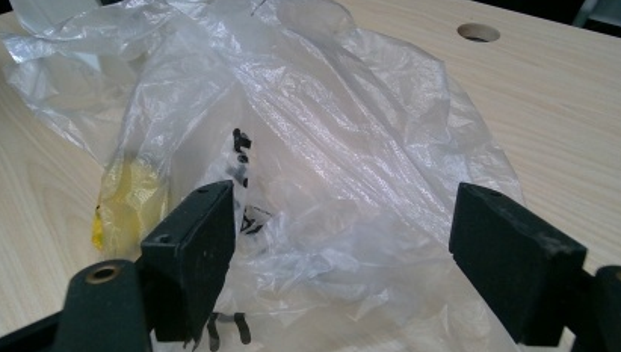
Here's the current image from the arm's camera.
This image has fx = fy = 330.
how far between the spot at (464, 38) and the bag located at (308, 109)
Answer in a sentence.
In the real scene, the spot at (464, 38) and the bag located at (308, 109) are separated by 12 in, point to point.

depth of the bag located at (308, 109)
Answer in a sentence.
The estimated depth of the bag located at (308, 109) from the camera is 8 in.

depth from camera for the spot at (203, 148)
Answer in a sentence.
The distance from the camera to the spot at (203, 148) is 8 in.

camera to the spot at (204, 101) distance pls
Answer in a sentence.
The camera is separated from the spot at (204, 101) by 8 in.

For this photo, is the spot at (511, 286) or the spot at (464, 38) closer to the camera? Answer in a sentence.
Of the spot at (464, 38) and the spot at (511, 286), the one nearer the lens is the spot at (511, 286).

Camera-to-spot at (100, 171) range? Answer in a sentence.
Looking through the camera, the spot at (100, 171) is about 10 in away.

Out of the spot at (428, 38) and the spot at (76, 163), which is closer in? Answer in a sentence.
Between the spot at (428, 38) and the spot at (76, 163), the one that comes first in depth is the spot at (76, 163).

